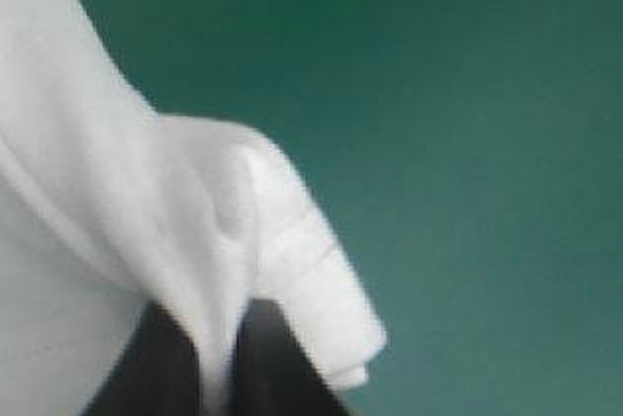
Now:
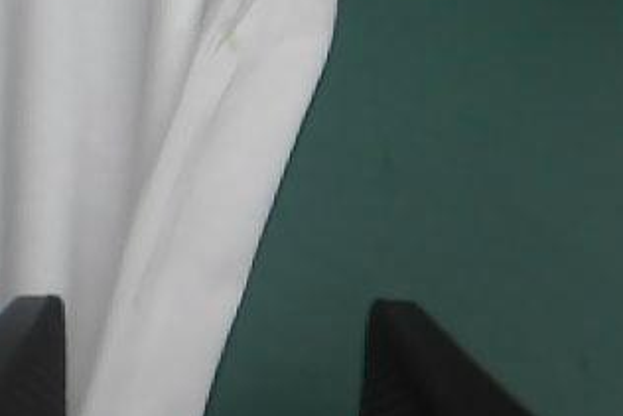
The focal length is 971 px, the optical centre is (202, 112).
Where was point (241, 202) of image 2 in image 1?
out of view
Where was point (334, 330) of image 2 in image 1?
out of view
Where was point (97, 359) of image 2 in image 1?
out of view
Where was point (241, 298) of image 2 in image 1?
out of view
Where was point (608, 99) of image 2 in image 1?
out of view
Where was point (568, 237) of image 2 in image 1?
out of view
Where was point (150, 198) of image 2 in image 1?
out of view
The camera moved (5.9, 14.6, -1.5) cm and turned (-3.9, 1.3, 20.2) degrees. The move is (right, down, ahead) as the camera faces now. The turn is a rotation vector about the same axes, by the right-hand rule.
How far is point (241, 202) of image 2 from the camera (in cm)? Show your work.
Same point in image 1: out of view, so can't triangulate
Depth by eye ~ 28.6 cm
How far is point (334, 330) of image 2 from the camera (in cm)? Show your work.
Same point in image 1: out of view, so can't triangulate
Depth by eye ~ 27.5 cm
